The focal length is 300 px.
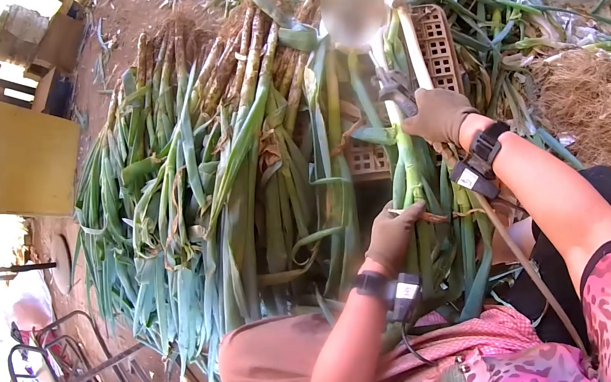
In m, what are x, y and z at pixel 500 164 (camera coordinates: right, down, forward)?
(0.225, -0.034, 0.298)

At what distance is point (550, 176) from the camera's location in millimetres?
245

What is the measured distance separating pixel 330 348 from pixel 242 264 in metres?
0.242

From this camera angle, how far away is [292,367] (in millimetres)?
384

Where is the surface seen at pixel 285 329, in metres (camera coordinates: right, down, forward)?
(-0.039, 0.224, 0.458)

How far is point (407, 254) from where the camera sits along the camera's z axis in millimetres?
443

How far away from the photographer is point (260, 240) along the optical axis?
22.87 inches

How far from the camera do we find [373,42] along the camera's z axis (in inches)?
22.91

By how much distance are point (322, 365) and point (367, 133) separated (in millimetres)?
415

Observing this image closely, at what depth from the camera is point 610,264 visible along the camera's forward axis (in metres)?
0.152

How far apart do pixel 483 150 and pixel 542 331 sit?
0.297 m

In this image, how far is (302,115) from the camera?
2.194 feet

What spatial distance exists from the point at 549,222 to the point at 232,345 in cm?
46.8

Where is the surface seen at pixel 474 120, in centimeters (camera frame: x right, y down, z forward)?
(20.8, -9.3, 32.9)

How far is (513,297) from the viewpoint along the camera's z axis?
39.5 cm

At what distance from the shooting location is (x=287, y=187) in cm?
59.1
